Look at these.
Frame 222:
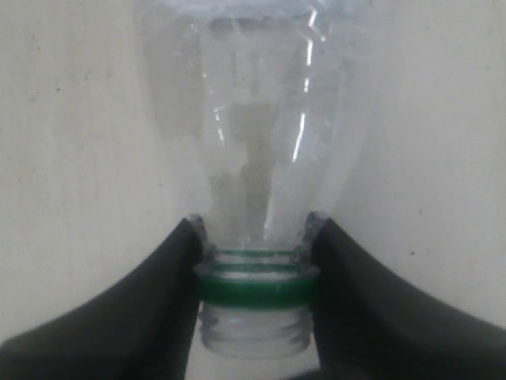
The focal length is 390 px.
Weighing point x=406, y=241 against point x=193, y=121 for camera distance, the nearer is point x=406, y=241.
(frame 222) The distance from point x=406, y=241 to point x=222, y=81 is 9.0 cm.
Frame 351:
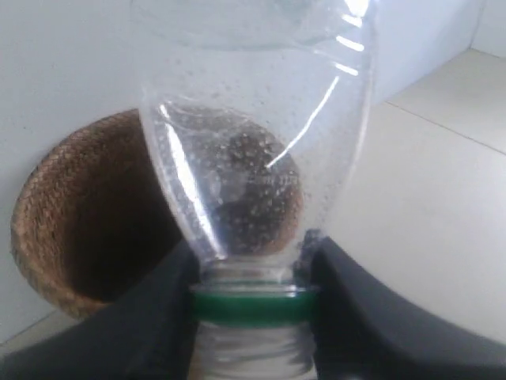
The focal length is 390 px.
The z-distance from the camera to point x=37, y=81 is 36.7 cm.
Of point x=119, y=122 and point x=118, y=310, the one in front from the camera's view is point x=118, y=310.
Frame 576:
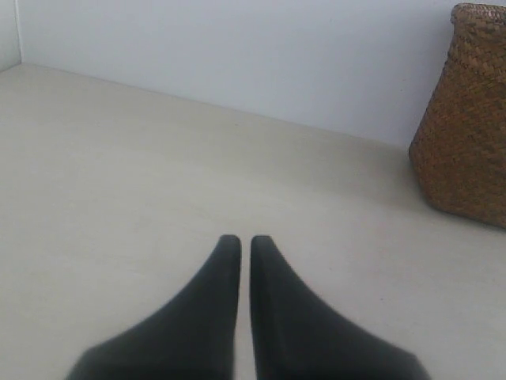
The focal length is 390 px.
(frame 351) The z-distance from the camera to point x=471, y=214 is 65.2 cm.
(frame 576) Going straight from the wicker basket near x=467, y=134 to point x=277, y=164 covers 24.0 cm.
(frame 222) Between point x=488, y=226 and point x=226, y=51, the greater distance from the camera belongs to point x=226, y=51.
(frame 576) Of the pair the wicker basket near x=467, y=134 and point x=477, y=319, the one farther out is the wicker basket near x=467, y=134.
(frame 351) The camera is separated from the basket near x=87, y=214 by 44.1 cm.
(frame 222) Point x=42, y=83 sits 16.8 cm from the camera.
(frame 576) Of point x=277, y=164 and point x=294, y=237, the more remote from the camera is point x=277, y=164.
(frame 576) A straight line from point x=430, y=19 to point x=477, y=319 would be 42.5 cm long.
